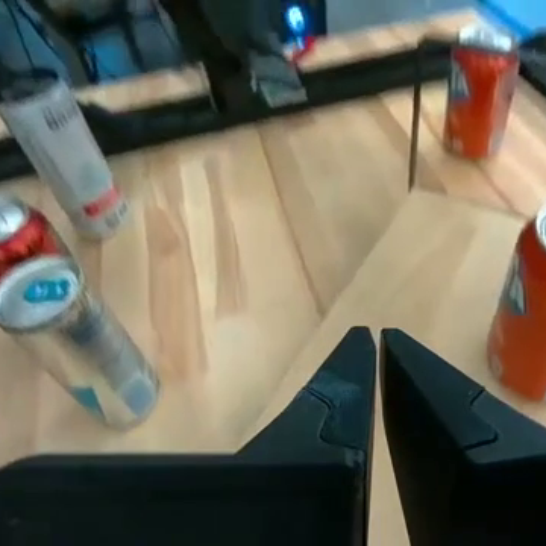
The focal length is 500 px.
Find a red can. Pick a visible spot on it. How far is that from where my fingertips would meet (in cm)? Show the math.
Where the fingertips would meet: pixel (384, 356), depth ≈ 10.9 cm
Red can: pixel (484, 69), depth ≈ 46.3 cm
Forward = object depth − fingertip depth = 46.3 − 10.9 = 35.4 cm
Right of the fingertips ≈ 12.8 cm
Down from the fingertips ≈ -20.8 cm
Straight-line distance = √(forward² + right² + down²) = √(35.4² + 12.8² + (-20.8)²) = 43.0 cm
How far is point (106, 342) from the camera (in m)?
0.311
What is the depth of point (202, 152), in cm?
59.0
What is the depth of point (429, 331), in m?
0.351
